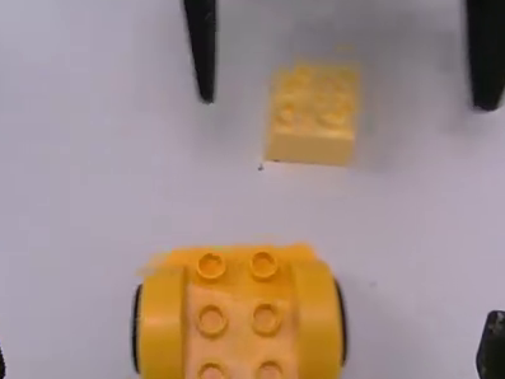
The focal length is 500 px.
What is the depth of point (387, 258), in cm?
17.7
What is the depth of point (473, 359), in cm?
15.8
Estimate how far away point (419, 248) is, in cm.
17.9
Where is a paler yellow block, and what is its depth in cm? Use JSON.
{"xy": [316, 97], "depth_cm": 19.2}
